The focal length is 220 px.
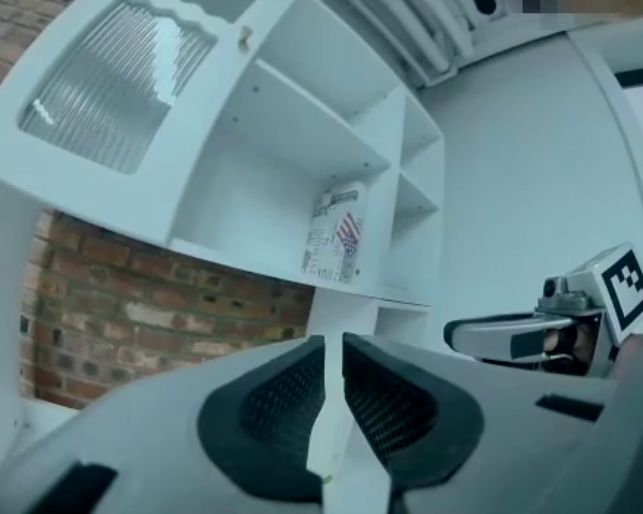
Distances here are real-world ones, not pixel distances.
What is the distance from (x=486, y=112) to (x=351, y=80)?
0.848 metres

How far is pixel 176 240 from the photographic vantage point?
9.57 inches

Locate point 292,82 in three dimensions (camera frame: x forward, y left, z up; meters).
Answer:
(0.317, 0.052, 0.300)

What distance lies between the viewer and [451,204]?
94.8cm

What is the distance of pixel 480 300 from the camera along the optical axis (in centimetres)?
77.1

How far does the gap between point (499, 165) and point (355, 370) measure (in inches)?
44.79

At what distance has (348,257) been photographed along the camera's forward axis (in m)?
0.502

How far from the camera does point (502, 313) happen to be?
69.6 cm

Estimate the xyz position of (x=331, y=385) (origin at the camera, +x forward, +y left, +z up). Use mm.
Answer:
(507, -22, -308)

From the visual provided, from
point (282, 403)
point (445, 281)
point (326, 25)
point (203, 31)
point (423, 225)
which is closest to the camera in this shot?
point (282, 403)

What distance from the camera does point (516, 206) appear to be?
718 millimetres

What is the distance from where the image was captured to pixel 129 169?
19.0 centimetres

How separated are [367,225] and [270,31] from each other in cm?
45.1

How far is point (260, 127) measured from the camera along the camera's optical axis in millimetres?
449

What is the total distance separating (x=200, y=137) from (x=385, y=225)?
407 mm

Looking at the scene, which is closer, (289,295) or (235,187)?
(235,187)

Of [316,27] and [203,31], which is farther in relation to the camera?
[316,27]

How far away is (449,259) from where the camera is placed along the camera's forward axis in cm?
90.5

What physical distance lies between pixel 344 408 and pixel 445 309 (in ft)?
2.074

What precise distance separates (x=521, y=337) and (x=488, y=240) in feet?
2.843

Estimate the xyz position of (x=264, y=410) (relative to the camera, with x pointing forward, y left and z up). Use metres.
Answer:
(0.070, 0.019, -0.053)

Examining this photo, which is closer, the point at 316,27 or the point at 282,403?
the point at 282,403

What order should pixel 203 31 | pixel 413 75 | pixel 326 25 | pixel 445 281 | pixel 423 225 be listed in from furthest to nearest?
pixel 413 75 > pixel 445 281 > pixel 423 225 > pixel 326 25 > pixel 203 31
